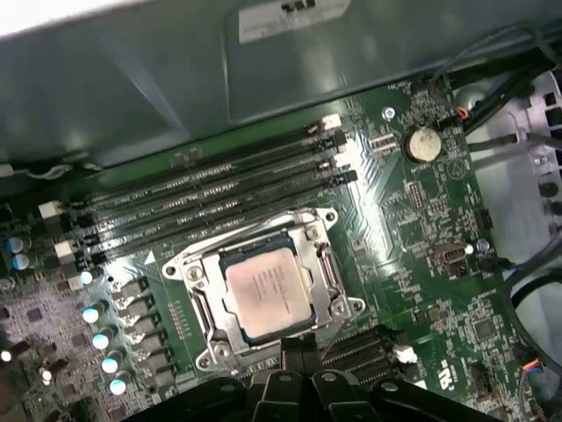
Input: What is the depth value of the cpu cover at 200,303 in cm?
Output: 19 centimeters
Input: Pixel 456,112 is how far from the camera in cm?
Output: 19 centimeters
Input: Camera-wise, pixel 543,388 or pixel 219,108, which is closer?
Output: pixel 219,108
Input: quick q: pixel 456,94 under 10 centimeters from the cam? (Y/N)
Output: N
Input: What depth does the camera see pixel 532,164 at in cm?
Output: 23 centimeters
